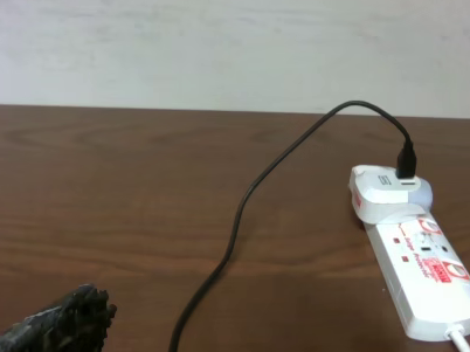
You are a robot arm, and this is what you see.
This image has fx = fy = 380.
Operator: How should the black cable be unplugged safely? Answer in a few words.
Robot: Grip the connector, not the cord.
Operator: Depth of the object seen at (x=417, y=259) from the viewer?
Robot: Approx. 30.7 cm
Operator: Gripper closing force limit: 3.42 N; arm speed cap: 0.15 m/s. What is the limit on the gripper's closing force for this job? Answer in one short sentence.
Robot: The gripper's closing force limit is 3.42 N.
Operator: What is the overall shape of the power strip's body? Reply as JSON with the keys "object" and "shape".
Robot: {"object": "power strip", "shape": "long rectangular box"}
Operator: width of the object seen at (x=417, y=259)?
Robot: Approx. 6.3 cm
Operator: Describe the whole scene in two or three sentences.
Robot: A white power strip with red markings lies on a brown wood-grain tabletop, with a white plug adapter fitted at its far end. A black cable rises from the adapter and curves down across the table to the bottom of the view. A pale wall is behind the table, and a dark, rough-textured gripper tip shows at the lower left.
